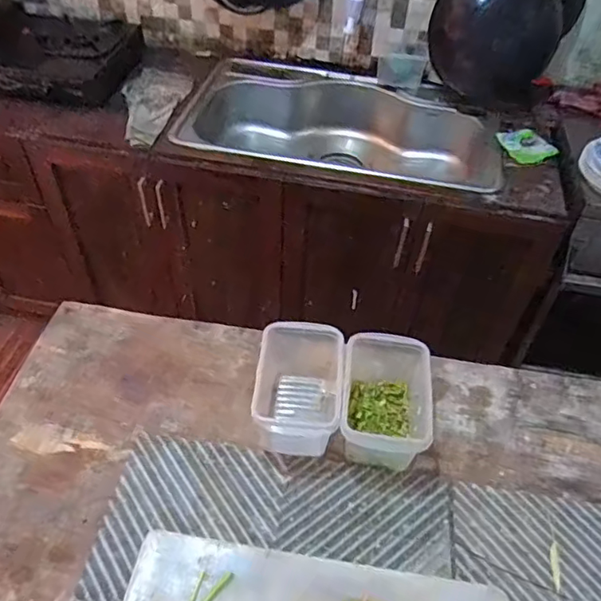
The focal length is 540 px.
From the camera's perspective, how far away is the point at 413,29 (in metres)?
1.540

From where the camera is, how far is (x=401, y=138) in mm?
1639

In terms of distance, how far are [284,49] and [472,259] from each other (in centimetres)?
88.4

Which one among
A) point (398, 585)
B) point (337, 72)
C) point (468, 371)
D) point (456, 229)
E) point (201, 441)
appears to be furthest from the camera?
point (337, 72)

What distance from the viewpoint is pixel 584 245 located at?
50.22 inches

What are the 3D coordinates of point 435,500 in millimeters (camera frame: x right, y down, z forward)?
(162, 240, 652)

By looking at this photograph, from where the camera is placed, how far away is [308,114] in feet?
5.429

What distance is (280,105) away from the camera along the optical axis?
1.636 meters

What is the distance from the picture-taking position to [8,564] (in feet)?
1.967

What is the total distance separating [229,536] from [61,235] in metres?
1.273

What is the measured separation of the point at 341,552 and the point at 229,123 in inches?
51.68

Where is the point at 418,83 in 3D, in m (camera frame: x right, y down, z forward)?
(0.338, -0.625, 1.560)

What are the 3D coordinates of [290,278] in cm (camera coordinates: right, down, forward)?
(-2.8, -6.2, 152.3)

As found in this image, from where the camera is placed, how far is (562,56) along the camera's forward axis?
1.523 metres

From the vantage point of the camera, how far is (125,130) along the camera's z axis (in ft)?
4.620

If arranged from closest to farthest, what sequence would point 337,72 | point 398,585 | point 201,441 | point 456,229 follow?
point 398,585 < point 201,441 < point 456,229 < point 337,72

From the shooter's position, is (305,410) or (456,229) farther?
(456,229)

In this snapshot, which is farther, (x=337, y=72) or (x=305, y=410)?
(x=337, y=72)

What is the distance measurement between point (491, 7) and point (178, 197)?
897 millimetres

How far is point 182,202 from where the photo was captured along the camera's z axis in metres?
1.418

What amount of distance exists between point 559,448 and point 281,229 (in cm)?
89.0

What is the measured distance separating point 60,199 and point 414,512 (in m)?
1.286

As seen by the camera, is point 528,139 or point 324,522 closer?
point 324,522
